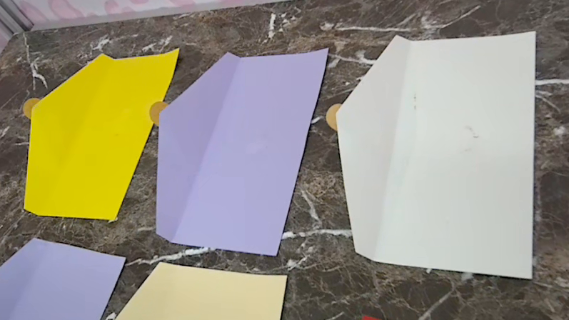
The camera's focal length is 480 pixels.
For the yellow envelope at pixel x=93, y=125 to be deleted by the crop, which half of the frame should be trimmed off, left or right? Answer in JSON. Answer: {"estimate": "left"}
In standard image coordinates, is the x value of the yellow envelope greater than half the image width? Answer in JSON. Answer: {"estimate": "no"}
